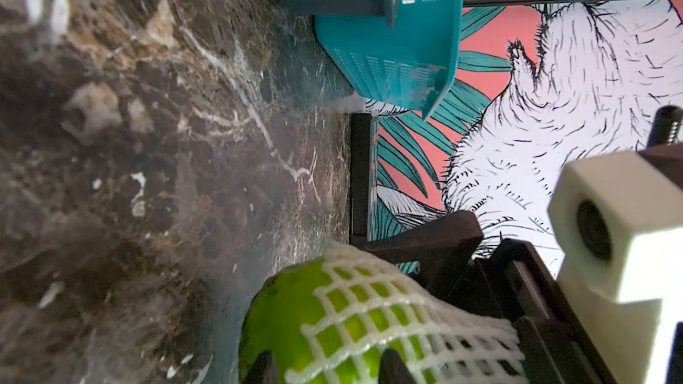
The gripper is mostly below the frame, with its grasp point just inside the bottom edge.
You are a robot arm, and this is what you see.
TCP delta to the blue basket at x=395, y=56 = 0.05m right, 0.04m up and 0.20m forward.
